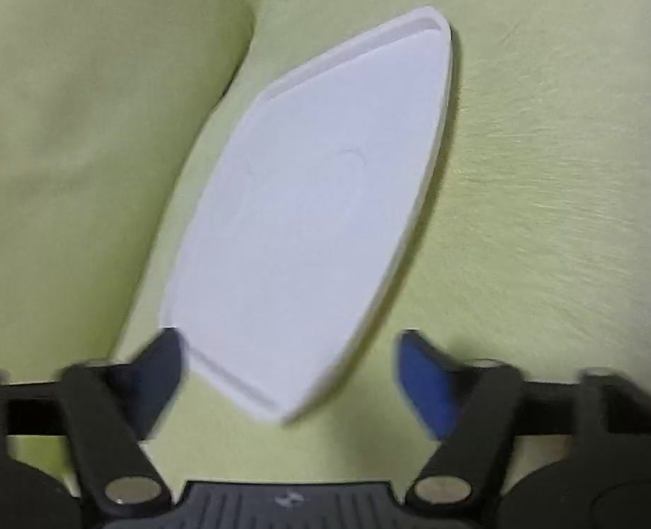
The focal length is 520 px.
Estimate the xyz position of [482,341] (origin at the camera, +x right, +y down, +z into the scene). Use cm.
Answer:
(5.7, 2.9, 18.6)

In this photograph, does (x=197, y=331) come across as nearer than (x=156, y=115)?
Yes

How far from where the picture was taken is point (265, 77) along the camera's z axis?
21.23 inches

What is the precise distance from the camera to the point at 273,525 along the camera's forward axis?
2.13 inches

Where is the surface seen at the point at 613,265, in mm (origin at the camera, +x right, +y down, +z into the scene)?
(100, 3, 166)

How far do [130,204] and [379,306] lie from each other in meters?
0.476

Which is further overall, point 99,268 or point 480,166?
point 99,268

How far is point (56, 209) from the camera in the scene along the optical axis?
56.9 centimetres

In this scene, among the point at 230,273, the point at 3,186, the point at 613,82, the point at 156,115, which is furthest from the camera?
the point at 156,115

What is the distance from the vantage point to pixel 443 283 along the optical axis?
20.7cm

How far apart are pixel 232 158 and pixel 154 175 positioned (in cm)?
22.7

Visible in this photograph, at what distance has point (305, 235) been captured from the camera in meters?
0.287

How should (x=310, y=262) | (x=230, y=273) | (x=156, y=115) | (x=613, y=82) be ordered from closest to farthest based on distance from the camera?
(x=613, y=82)
(x=310, y=262)
(x=230, y=273)
(x=156, y=115)

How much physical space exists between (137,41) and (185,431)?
1.676 feet

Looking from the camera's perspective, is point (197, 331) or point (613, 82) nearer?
point (613, 82)

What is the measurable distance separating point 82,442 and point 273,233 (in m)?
0.259

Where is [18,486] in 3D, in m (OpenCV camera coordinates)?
(-0.036, 0.028, 0.053)

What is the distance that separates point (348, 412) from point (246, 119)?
322mm

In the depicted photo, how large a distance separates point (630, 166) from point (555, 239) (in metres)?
0.041

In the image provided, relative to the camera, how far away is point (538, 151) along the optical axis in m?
0.196

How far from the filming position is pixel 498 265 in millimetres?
192

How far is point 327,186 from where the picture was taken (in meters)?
0.286

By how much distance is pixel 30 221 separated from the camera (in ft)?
1.825
